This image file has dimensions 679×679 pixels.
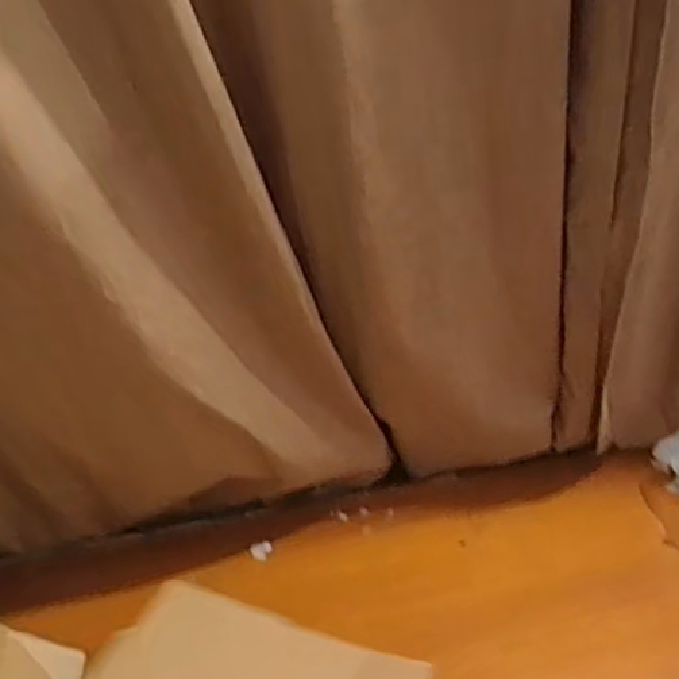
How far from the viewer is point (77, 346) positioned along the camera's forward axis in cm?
74.2

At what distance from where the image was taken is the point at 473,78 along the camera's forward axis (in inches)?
27.27

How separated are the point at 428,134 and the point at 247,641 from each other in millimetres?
537

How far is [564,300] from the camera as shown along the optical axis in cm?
82.3

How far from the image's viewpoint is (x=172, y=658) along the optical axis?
0.791 metres

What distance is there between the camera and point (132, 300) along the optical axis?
0.710m

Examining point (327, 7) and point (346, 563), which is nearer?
point (327, 7)

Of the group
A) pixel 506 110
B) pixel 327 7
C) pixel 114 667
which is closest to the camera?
pixel 327 7

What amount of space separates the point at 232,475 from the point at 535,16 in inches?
20.66

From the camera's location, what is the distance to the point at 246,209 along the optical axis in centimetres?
70.2

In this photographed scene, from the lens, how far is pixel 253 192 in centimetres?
69.6

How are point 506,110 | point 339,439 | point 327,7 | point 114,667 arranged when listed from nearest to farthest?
point 327,7
point 506,110
point 114,667
point 339,439

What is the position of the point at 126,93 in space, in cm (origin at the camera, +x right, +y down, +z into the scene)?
(-15.0, -17.3, 68.5)

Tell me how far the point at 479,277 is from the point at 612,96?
208 millimetres

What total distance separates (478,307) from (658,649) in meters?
0.426

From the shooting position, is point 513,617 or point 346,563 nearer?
point 513,617

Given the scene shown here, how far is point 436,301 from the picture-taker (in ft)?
2.634

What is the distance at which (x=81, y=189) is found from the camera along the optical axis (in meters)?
0.664

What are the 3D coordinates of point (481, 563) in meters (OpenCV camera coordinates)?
(0.170, 0.270, 0.865)

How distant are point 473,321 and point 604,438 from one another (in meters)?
0.262

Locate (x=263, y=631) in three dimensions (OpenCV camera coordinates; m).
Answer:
(-0.082, 0.320, 0.807)

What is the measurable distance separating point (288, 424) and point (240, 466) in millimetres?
67

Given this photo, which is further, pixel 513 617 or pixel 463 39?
pixel 513 617
